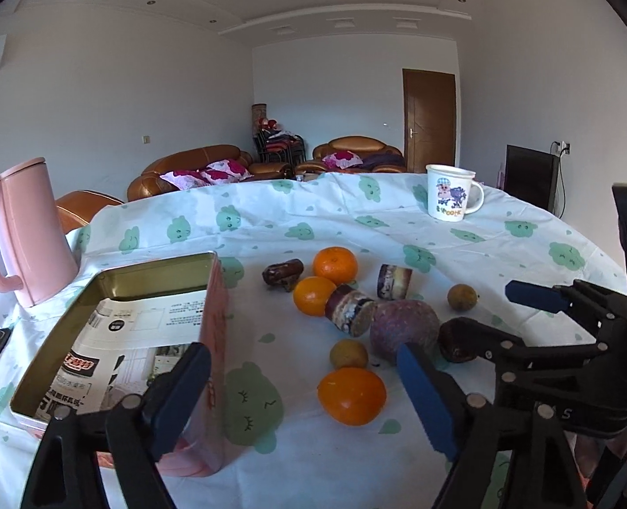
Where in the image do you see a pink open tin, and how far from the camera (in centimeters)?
(143, 325), 21.9 centimeters

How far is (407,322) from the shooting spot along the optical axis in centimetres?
16.1

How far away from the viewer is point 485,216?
45.3 centimetres

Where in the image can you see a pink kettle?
(19, 236)

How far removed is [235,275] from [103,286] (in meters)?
0.160

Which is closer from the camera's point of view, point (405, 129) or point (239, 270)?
point (239, 270)

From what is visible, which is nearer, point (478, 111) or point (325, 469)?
point (325, 469)

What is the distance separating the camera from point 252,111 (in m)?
4.323

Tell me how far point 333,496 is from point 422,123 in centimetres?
472.7

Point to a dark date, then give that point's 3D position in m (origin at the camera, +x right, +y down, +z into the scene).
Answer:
[282, 274], at (-0.030, 0.019, 0.265)

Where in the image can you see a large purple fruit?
(404, 325)

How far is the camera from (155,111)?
240.8 cm

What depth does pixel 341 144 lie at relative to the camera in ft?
12.894

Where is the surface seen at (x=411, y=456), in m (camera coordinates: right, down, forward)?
(0.056, 0.111, 0.112)

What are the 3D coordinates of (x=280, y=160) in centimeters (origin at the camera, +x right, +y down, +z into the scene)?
(-50.7, -150.3, 409.6)

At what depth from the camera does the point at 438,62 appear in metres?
3.281

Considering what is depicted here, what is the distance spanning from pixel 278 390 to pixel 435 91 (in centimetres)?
481.8

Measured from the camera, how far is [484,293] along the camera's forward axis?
252 millimetres

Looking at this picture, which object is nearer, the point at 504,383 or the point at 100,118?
the point at 504,383

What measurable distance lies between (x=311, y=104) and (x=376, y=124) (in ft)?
3.734

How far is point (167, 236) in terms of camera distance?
0.423 metres
